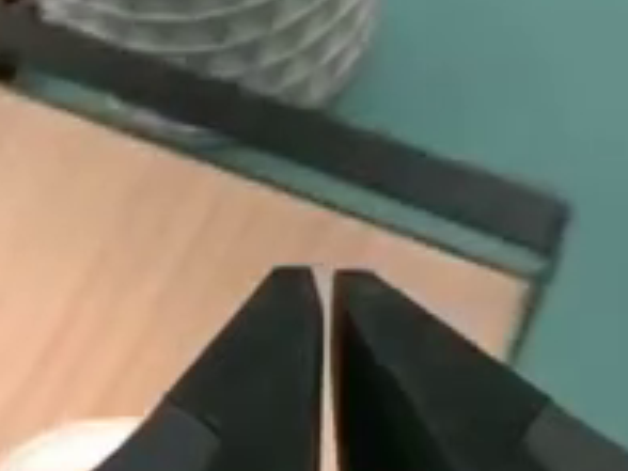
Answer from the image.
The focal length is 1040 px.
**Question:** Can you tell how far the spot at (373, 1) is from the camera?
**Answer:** 381 mm

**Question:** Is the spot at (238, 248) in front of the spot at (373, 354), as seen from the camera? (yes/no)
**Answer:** No

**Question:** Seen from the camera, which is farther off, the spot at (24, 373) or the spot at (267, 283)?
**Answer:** The spot at (24, 373)

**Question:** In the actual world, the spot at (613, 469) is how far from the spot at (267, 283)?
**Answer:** 42 mm

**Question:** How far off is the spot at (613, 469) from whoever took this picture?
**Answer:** 68 mm

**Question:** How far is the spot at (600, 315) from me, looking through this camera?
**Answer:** 357 mm

